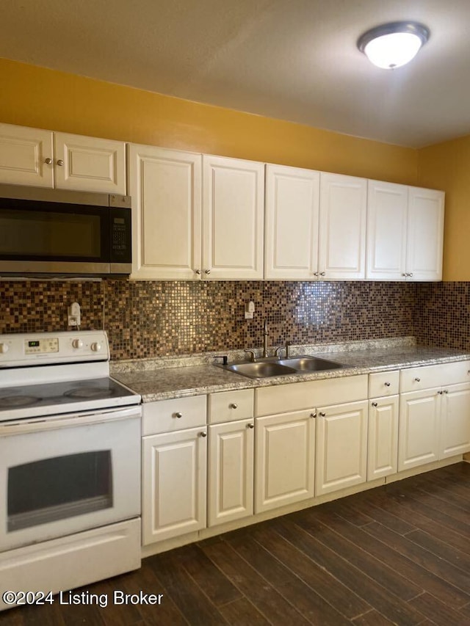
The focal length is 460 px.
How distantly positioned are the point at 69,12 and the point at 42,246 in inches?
39.5

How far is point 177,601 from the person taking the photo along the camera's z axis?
203 cm

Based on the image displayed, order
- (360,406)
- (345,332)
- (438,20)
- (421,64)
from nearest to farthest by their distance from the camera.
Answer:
1. (438,20)
2. (421,64)
3. (360,406)
4. (345,332)

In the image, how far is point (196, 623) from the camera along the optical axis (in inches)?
74.5

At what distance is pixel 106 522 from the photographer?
83.7 inches

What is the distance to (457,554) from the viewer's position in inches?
94.4

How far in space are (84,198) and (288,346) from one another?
173 centimetres

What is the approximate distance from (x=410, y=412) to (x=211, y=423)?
62.2 inches

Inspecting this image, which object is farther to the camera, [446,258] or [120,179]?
[446,258]

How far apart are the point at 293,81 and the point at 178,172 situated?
33.2 inches

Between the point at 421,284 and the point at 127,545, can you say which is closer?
the point at 127,545

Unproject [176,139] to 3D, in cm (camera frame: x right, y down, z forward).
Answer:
(-36, -108, 287)

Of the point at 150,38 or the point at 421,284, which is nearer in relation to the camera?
the point at 150,38

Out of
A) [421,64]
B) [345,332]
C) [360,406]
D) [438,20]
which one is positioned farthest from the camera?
[345,332]

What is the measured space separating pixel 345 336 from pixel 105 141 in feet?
7.52

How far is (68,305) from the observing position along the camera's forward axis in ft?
8.43

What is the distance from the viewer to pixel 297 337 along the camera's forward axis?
11.3 feet

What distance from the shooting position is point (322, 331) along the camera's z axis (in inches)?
140

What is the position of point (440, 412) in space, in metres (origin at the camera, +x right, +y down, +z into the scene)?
(1.52, 0.73, 3.41)

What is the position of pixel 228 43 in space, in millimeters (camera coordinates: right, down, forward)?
(-33, -1290, 2207)

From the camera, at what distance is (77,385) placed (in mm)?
2375

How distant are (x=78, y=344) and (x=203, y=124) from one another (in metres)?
1.59

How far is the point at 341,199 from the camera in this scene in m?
3.19
